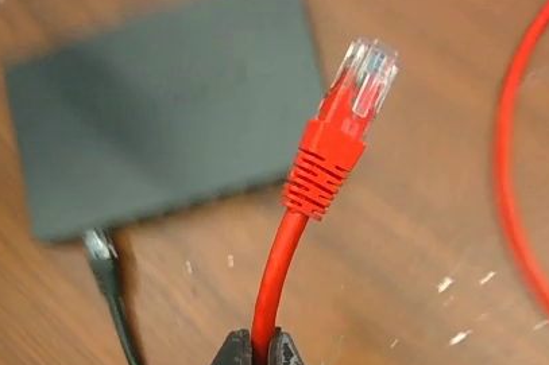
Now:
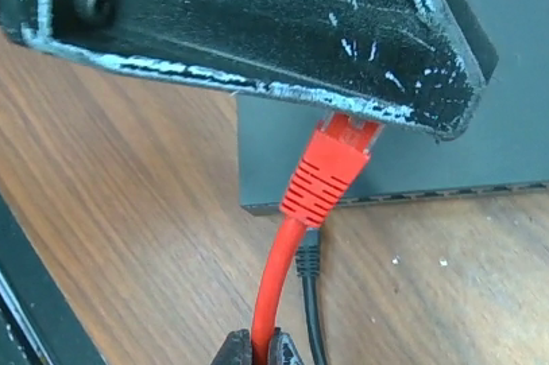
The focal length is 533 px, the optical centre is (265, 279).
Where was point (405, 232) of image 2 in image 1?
[193, 239]
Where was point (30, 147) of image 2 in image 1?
out of view
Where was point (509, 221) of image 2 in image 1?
[279, 213]
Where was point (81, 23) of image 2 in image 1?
moved
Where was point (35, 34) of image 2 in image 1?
moved
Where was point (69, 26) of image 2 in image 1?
moved
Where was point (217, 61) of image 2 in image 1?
moved
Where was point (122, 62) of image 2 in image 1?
moved
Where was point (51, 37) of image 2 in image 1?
moved
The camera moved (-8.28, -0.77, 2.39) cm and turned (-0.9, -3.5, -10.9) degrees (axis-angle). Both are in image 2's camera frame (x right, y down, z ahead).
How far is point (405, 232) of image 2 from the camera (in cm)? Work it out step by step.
Same point in image 1: (193, 239)
Lens distortion: small
With the camera's turn undone = (193, 239) rotated by (0.9, 3.5, 10.9) degrees = (235, 221)
Disparity in x = 235 - 405 = -170 px
Pixels from centre = 235 - 265 = -30 px
Depth = (focal length · move right - pixels from centre · move ahead) / disparity = (533 · (-8.28) - (-30) · 2.39) / (-170) = (-4413.24 - (-71.7)) / (-170) = -4341.54 / (-170) = 25.5 cm
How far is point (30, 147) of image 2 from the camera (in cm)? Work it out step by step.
Same point in image 1: out of view, so can't triangulate
Depth ≈ 31.0 cm
